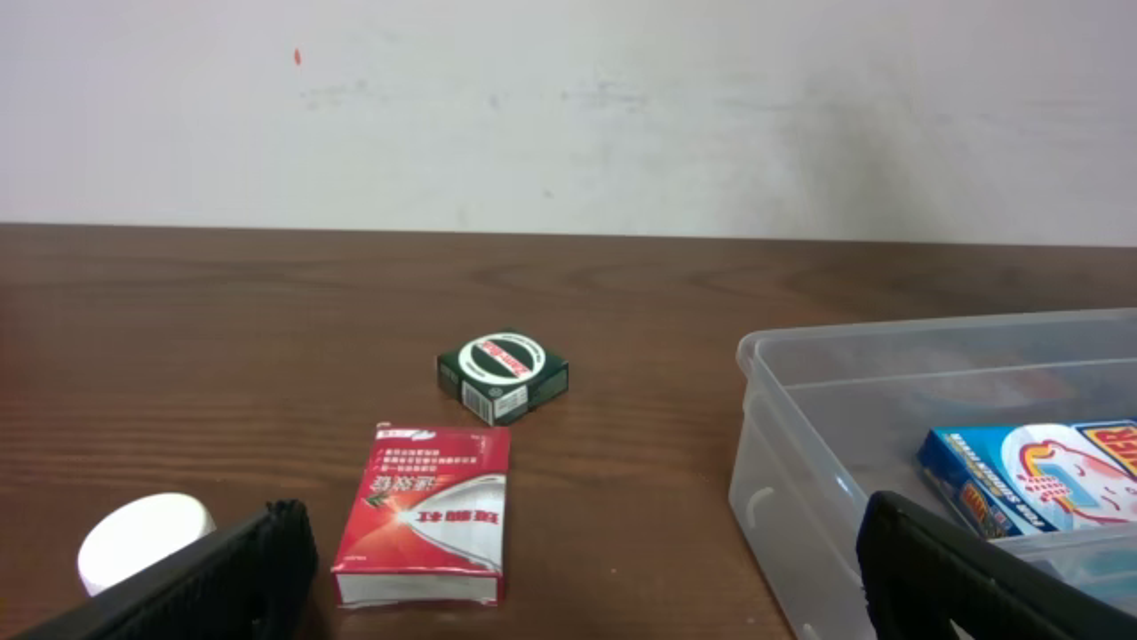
Operator: Does the dark green Zam-Buk box @ column 500, row 374 come in wider than 10 cm? Return a boolean.
Robot: False
Operator: If the container @ column 855, row 384 were slid to the red box @ column 420, row 548, which way would it move in the image, down or up?
Robot: Down.
Operator: Which way across the photo must the container @ column 855, row 384 be dragged so that it reaches the red box @ column 420, row 548? Answer right or left.
Robot: Left.
Operator: With respect to the picture, does the container @ column 855, row 384 head down or up to reach the white round cap @ column 164, row 521?
Robot: Down.
Operator: Which direction, right or left, would a robot push the container @ column 855, row 384 to get it to the dark green Zam-Buk box @ column 500, row 374?
Robot: Left.
Operator: The container @ column 855, row 384 is the destination. Which way should the white round cap @ column 164, row 521 be pushed: left or right?
Robot: Right.
Operator: In the robot's view, is the red box @ column 420, row 548 wider than 20 cm? Return a boolean.
Robot: False
